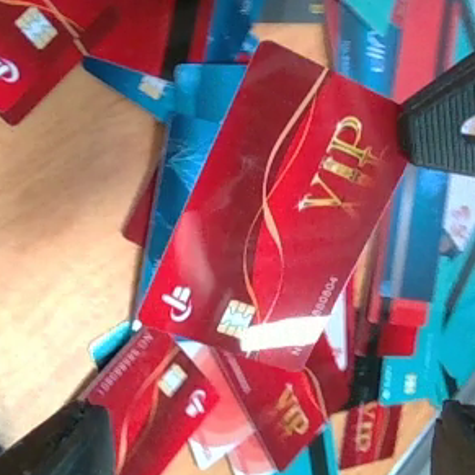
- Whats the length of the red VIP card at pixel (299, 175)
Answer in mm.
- 82 millimetres
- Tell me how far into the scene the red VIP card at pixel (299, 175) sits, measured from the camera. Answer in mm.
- 173 millimetres
